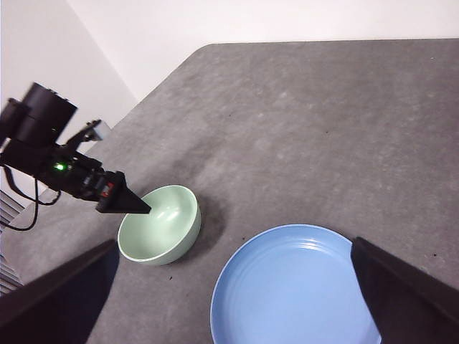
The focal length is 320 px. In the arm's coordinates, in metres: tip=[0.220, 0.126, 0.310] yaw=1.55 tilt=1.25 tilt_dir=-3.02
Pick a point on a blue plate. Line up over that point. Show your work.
Blue plate: pixel (287, 288)
Where the gripper would land: below the image
Offset right in the image ~ -0.043 m
Offset up in the image ~ 0.131 m
Image right, in the arm's axes = (cos(yaw), sin(yaw)) = (cos(1.55), sin(1.55)) = (0.021, 1.000)
Image up, in the arm's axes = (-sin(yaw), cos(yaw)) = (-1.000, 0.021)
Move = offset right * image right + offset up * image up = -0.043 * (0.021, 1.000) + 0.131 * (-1.000, 0.021) = (-0.132, -0.040) m
New position = tip + move = (0.220, 0.126) + (-0.132, -0.040) = (0.088, 0.086) m
Distance to move = sqrt((-0.132)**2 + (-0.040)**2) = 0.138 m
Lined up to begin with (within 0.02 m)? 0.138 >= 0.02, so no
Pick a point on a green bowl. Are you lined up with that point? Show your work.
Green bowl: pixel (155, 238)
Where the gripper would land: below the image
Offset right in the image ~ -0.251 m
Offset up in the image ~ 0.259 m
Image right, in the arm's axes = (cos(yaw), sin(yaw)) = (cos(1.55), sin(1.55)) = (0.021, 1.000)
Image up, in the arm's axes = (-sin(yaw), cos(yaw)) = (-1.000, 0.021)
Move = offset right * image right + offset up * image up = -0.251 * (0.021, 1.000) + 0.259 * (-1.000, 0.021) = (-0.264, -0.246) m
New position = tip + move = (0.220, 0.126) + (-0.264, -0.246) = (-0.044, -0.120) m
Distance to move = sqrt((-0.264)**2 + (-0.246)**2) = 0.361 m
Lined up (within 0.02 m)? 0.361 >= 0.02, so no
